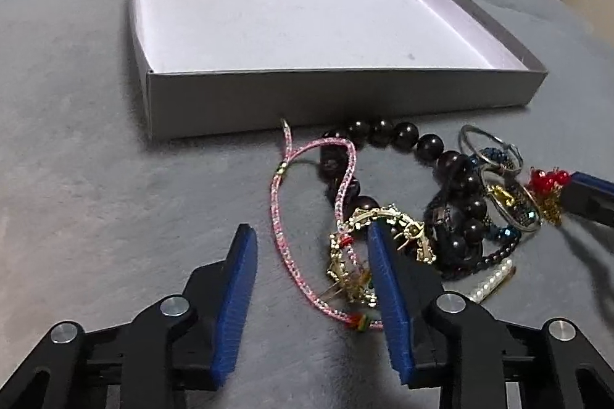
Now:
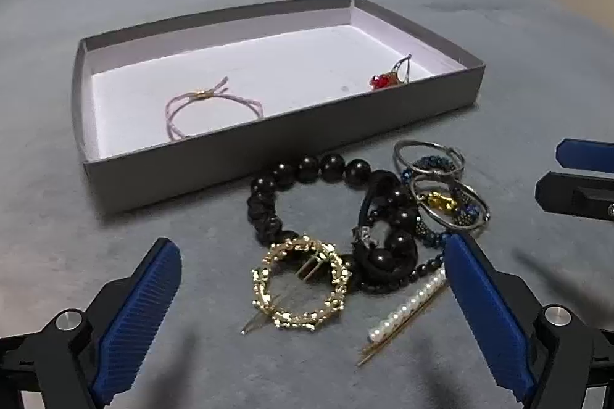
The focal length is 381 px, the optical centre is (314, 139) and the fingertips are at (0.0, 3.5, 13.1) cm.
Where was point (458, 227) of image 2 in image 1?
[518, 225]
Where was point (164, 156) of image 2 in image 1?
[232, 85]
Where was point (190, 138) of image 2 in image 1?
[262, 72]
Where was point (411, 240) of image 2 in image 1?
[481, 231]
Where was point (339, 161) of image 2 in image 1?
[413, 132]
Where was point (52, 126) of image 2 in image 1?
[85, 25]
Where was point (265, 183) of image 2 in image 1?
[341, 139]
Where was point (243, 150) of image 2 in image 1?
[310, 97]
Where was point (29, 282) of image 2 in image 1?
[43, 207]
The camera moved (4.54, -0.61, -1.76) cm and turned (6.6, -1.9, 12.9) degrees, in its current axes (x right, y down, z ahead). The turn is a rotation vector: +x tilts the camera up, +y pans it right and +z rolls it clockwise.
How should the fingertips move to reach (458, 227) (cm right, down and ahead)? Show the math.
Same point in image 1: (518, 225)
Lens distortion: too large to triangulate
Depth ≈ 18.0 cm
Right of the camera ≈ 7.3 cm
Down from the camera ≈ 4.4 cm
Offset = (right, down, depth) - fingertips = (7.3, 4.4, 18.0) - (0.0, 3.5, 13.1) = (7.3, 0.9, 4.9) cm
Between the fingers? no
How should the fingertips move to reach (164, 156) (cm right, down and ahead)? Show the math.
Same point in image 1: (232, 85)
Lens distortion: too large to triangulate
Depth ≈ 17.1 cm
Right of the camera ≈ -7.1 cm
Down from the camera ≈ 0.8 cm
Offset = (right, down, depth) - fingertips = (-7.1, 0.8, 17.1) - (0.0, 3.5, 13.1) = (-7.1, -2.7, 4.0) cm
Between the fingers? no
